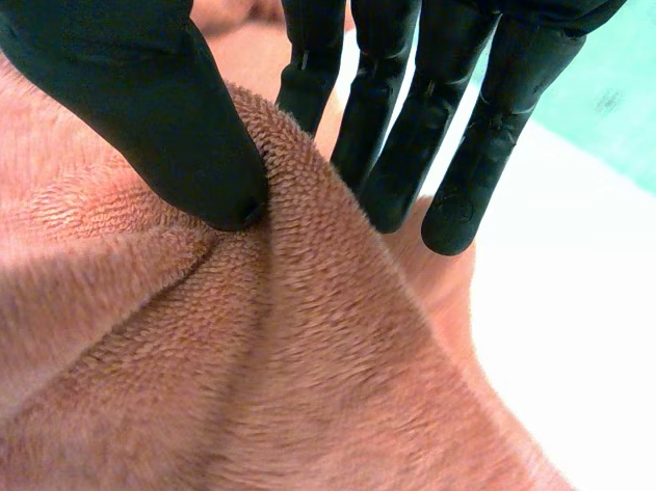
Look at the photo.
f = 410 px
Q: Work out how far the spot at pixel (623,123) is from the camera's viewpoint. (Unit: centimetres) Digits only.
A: 53.6
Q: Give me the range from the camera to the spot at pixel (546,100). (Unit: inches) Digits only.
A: 22.7
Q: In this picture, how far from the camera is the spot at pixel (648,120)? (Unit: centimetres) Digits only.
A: 52.0
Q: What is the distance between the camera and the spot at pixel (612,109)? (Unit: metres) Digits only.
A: 0.538
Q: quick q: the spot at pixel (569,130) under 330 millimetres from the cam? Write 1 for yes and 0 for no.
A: 0
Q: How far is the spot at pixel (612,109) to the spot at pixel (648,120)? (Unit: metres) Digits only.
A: 0.042
